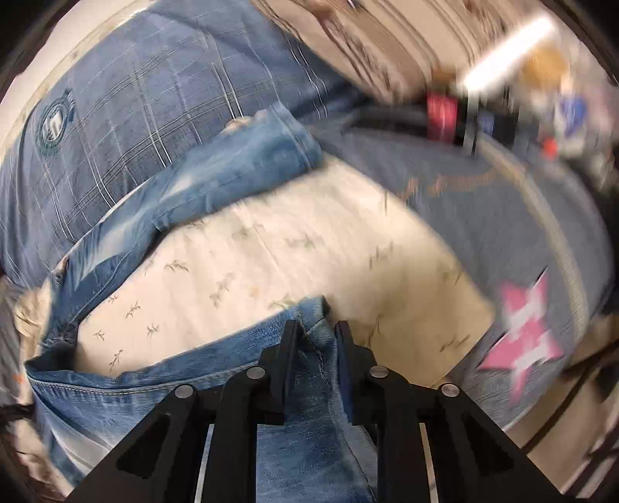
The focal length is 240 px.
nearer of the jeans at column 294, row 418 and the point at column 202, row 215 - the jeans at column 294, row 418
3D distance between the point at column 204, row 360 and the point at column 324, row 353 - 7 cm
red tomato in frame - false
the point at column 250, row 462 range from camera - 4 cm
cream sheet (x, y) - column 271, row 263
